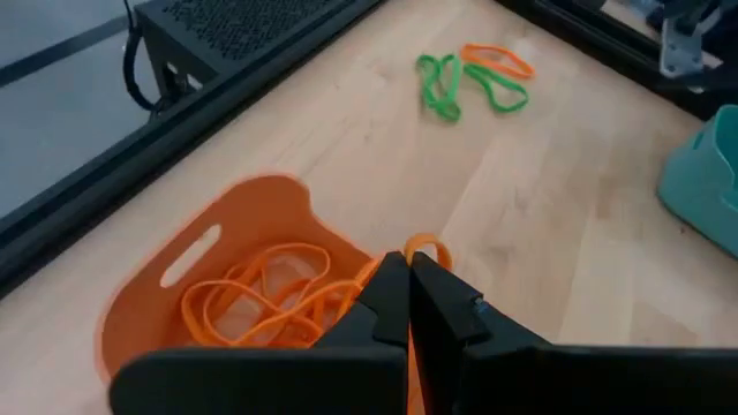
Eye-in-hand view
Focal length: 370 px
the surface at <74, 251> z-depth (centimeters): 18.4
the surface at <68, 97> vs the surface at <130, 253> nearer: surface at <130, 253>
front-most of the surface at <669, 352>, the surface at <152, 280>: surface at <669, 352>
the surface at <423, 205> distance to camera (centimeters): 25.4
